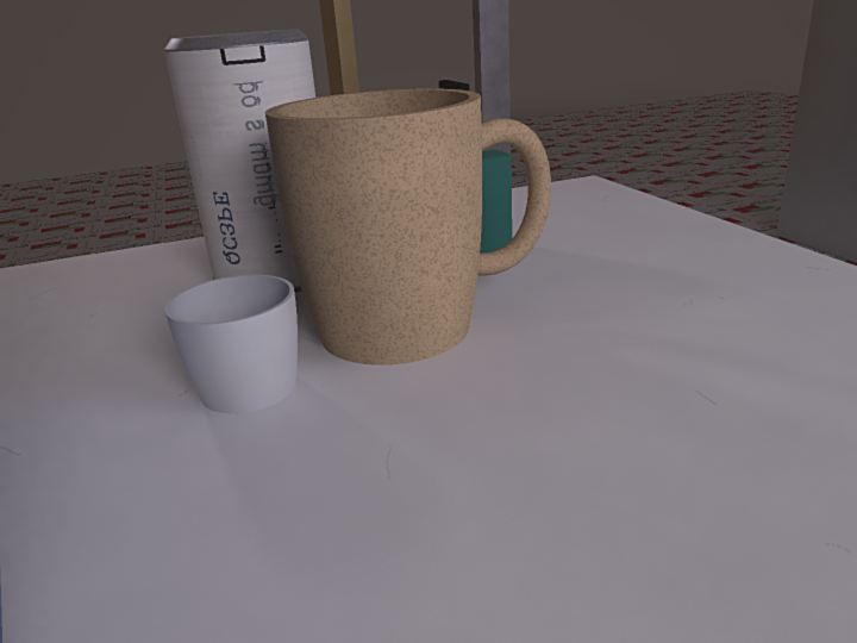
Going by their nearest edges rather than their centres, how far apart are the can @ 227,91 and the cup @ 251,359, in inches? Around 2.6 inches
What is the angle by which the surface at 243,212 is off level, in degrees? Around 90 degrees
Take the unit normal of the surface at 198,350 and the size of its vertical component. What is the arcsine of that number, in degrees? Around 5 degrees
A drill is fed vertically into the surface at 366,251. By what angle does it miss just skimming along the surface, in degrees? Around 4 degrees
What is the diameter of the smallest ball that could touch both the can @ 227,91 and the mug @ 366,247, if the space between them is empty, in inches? Around 1.1 inches
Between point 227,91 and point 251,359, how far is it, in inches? Around 5.3 inches
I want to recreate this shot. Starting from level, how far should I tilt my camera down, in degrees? Around 25 degrees
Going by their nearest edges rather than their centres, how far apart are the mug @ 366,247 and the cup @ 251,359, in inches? Around 0.3 inches
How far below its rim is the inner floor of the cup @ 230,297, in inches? Around 1.4 inches
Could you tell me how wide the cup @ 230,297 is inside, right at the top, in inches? Around 1.7 inches
